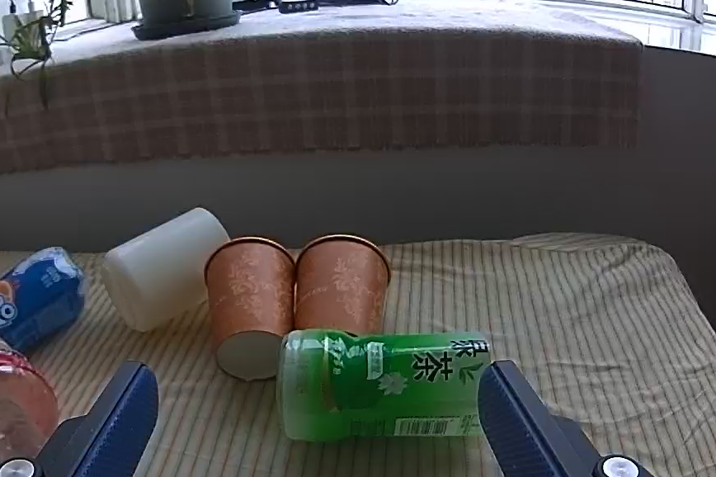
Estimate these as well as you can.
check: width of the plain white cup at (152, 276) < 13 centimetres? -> yes
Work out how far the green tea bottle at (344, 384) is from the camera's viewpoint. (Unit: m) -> 0.254 metres
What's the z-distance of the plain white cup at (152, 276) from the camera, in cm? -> 36.0 centimetres
